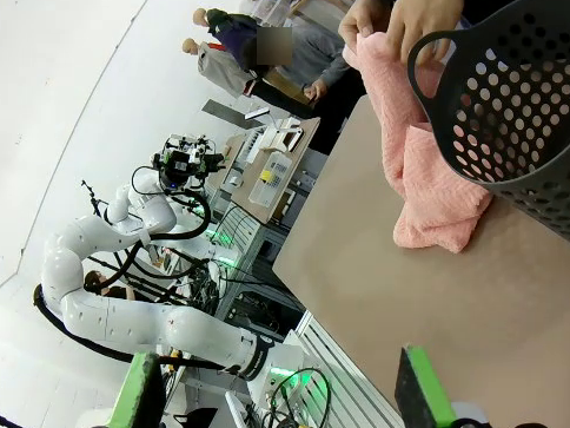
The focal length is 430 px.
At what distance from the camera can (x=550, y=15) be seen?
375 millimetres

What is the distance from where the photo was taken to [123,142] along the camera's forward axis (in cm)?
363.0

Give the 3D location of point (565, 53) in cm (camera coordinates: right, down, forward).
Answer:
(33.1, -19.4, 40.1)

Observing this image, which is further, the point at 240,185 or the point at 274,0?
the point at 274,0

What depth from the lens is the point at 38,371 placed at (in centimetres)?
245.7

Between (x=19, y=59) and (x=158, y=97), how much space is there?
1390mm

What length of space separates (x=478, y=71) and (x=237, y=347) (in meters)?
0.84

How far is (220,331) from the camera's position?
3.319 ft

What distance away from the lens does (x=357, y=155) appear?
1093 millimetres

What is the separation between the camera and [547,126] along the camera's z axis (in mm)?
466

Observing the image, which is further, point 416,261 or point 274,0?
point 274,0

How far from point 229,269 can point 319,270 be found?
1.15 meters

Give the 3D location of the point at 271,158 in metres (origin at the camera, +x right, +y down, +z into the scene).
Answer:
(-0.070, -0.292, 2.229)

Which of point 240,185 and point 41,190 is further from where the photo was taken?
point 41,190

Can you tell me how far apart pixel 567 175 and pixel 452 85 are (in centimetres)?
20.6

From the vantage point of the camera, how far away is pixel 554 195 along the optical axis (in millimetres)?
305

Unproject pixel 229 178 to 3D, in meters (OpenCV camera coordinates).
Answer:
(-0.375, -0.240, 2.849)

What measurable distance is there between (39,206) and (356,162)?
137.09 inches

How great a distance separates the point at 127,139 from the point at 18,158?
1077 mm

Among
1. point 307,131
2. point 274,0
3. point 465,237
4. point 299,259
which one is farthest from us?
point 274,0

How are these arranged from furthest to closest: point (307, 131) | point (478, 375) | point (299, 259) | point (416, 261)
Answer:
point (307, 131) → point (299, 259) → point (416, 261) → point (478, 375)

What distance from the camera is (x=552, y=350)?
1.270 feet

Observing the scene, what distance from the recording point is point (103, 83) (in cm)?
346.6
